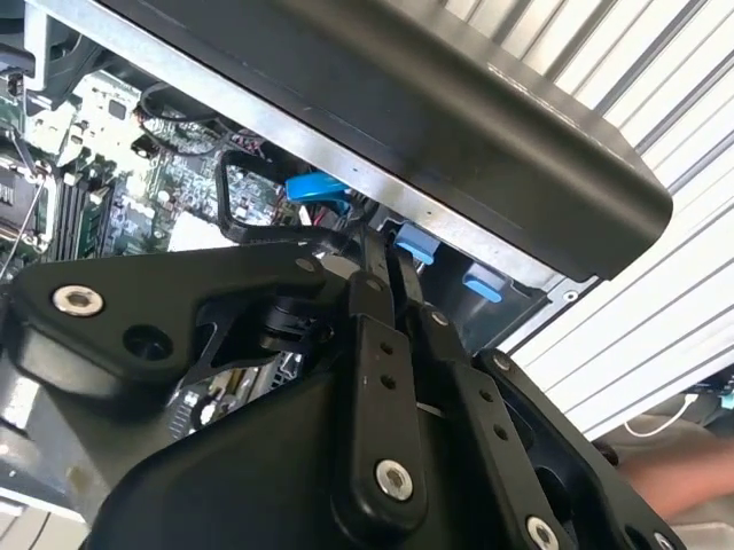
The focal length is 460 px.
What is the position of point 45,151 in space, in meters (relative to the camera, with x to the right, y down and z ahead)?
(-0.241, -0.091, 0.338)

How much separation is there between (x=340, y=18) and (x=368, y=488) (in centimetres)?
11.8

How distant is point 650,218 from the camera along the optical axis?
0.15 metres

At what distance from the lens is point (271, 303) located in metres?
0.10

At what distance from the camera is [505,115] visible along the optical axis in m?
0.14

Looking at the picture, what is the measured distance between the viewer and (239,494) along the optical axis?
0.06 metres

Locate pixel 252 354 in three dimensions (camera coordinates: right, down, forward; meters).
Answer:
(-0.026, 0.019, 0.105)

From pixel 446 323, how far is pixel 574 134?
7.2 centimetres

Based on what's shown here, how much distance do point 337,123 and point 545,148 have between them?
0.06 meters

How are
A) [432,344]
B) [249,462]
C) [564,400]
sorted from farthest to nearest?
[564,400] → [432,344] → [249,462]

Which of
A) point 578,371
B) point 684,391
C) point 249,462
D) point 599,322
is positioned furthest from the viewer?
point 684,391

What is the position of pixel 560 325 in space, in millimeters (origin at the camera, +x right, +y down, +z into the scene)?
(167, 46, 389)

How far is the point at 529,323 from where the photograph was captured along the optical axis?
0.18 metres

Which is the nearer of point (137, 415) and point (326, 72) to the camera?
point (137, 415)

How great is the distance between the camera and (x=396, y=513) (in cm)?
6.0

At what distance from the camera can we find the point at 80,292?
7.1 cm

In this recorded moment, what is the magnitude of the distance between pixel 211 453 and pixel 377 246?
97mm

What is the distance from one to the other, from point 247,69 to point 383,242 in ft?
0.22

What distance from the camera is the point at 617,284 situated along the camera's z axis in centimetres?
35.2

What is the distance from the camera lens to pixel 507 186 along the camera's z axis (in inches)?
5.63

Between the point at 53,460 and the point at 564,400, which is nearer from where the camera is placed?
the point at 53,460

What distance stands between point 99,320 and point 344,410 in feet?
0.14

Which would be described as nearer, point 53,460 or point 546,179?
point 53,460
